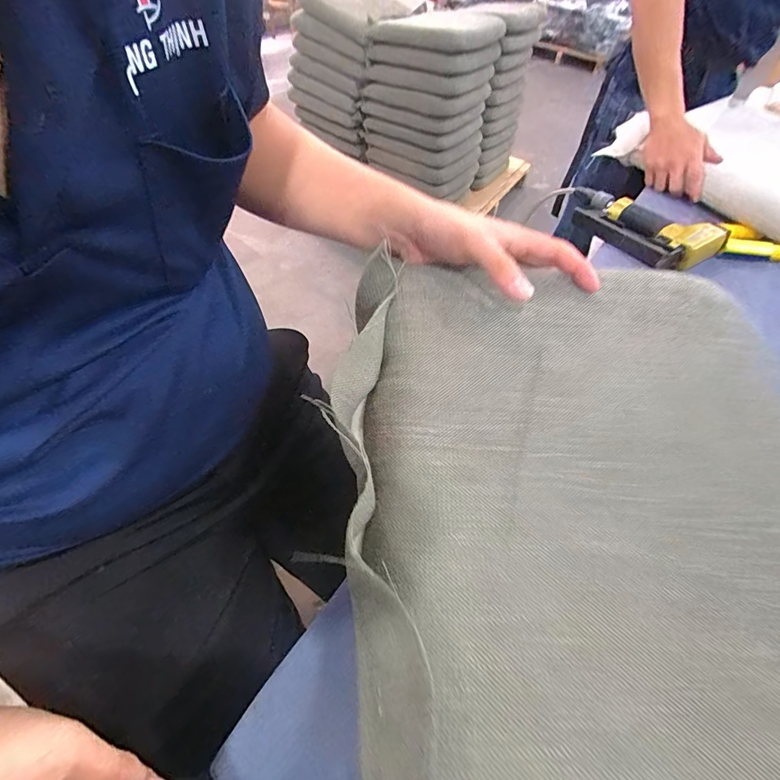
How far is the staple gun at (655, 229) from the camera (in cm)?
66.4
